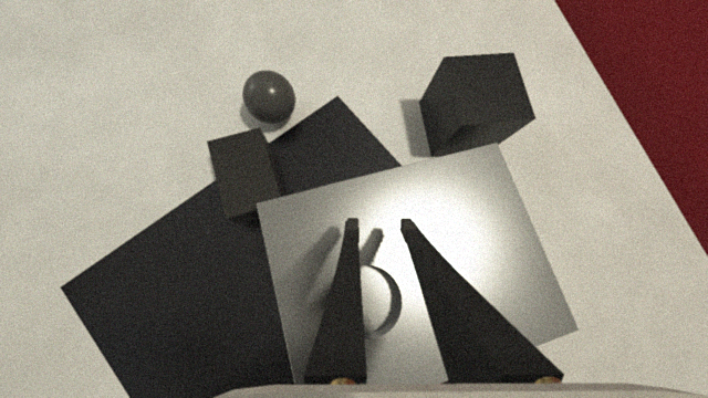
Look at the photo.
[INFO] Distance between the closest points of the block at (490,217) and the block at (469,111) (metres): 0.011 metres
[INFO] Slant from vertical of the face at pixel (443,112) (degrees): 0°
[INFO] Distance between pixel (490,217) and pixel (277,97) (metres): 0.187 metres
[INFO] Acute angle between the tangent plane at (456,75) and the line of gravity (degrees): 90°
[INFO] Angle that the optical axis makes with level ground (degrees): 76°
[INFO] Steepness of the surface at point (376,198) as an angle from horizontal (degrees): 0°
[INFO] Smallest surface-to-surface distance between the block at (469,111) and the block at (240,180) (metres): 0.142 metres
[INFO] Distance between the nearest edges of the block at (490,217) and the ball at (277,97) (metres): 0.075 metres
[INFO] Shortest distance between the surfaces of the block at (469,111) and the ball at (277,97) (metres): 0.121 metres
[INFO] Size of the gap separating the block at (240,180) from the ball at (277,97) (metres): 0.012 metres
